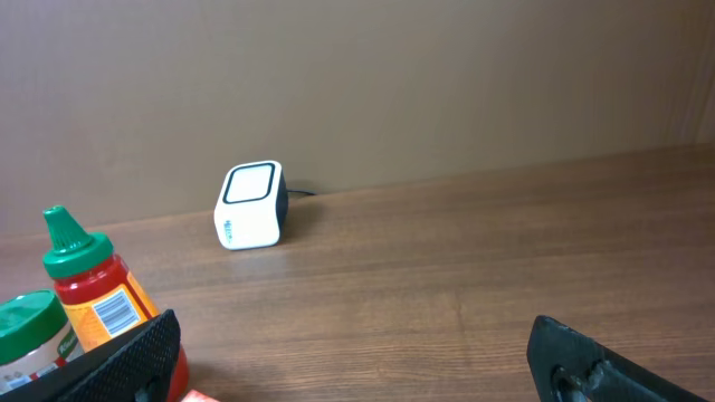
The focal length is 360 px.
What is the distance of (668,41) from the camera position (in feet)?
1.711

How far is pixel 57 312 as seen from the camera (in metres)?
0.308

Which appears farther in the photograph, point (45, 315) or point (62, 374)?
point (45, 315)

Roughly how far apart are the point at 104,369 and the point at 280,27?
1.778ft

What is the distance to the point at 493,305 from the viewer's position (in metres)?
0.346

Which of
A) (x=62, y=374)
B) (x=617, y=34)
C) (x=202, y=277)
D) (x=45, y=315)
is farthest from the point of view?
(x=617, y=34)

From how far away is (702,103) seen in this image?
56.1 cm

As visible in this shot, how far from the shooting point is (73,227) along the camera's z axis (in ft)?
0.806

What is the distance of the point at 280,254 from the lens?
49.2 cm

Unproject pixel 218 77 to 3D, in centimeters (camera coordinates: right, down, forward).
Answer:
(-21.0, -19.0, 56.2)

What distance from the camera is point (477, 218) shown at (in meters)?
0.491

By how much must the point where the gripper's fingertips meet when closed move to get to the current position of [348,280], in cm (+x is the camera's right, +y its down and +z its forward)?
(-0.6, 5.8, 32.1)

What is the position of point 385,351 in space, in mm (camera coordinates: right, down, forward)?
(28, 133, 317)

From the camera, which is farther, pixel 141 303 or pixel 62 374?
pixel 141 303

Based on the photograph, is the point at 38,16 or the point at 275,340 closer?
the point at 275,340

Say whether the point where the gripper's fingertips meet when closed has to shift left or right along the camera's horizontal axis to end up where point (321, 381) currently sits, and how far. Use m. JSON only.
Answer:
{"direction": "left", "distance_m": 0.027}

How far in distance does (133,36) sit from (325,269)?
45.1cm

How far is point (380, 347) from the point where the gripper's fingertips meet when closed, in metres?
0.248

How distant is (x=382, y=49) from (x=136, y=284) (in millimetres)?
440

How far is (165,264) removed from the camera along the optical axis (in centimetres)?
51.8

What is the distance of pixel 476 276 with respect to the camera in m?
0.386

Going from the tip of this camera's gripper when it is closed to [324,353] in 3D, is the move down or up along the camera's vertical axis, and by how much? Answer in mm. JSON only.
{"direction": "down", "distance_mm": 104}

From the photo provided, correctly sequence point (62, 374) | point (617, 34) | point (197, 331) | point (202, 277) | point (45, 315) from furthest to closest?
1. point (617, 34)
2. point (202, 277)
3. point (197, 331)
4. point (45, 315)
5. point (62, 374)

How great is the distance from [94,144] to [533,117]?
0.736m

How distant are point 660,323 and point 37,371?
51.2cm

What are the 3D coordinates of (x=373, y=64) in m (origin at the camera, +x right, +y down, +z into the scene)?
(0.030, -0.205, 0.547)

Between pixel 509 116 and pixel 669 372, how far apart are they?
1.350 ft
